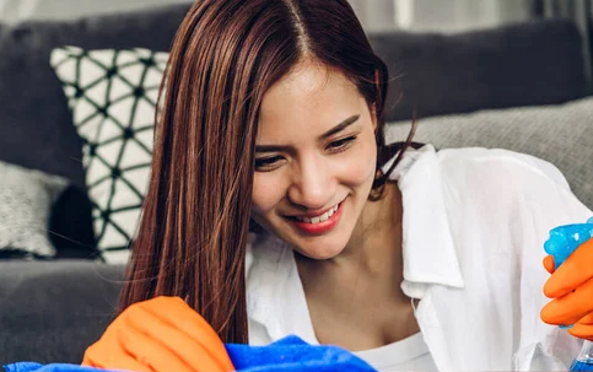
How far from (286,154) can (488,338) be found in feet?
1.28

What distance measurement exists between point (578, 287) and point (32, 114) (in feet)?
5.27

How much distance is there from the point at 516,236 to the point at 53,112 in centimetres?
134

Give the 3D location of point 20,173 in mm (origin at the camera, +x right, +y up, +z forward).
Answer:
(-615, 27, 2012)

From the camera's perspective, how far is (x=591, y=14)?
277cm

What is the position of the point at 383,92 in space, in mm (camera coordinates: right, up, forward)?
(123, 132, 1269)

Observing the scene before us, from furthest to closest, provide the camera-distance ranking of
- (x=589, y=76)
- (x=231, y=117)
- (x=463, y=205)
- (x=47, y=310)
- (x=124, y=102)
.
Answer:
(x=589, y=76), (x=124, y=102), (x=47, y=310), (x=463, y=205), (x=231, y=117)

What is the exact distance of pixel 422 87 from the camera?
7.56 feet

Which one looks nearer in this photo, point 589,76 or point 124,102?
point 124,102

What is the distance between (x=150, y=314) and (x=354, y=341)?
56 cm

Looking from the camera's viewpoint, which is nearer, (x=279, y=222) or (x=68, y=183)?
(x=279, y=222)

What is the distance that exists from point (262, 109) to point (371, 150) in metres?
0.16

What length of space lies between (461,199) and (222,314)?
0.39 m

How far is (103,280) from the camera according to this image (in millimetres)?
1600

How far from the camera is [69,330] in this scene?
1.51m

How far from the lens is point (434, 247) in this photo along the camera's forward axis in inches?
48.9

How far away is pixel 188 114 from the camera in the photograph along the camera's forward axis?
1136 mm

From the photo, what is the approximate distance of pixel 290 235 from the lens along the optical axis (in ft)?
3.83

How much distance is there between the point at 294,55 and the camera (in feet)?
3.59

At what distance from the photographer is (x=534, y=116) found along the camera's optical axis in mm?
2112

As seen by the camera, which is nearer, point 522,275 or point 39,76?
point 522,275

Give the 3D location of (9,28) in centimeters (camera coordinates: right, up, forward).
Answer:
(-73, 40, 230)

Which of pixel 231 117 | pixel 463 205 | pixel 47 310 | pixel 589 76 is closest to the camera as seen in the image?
pixel 231 117
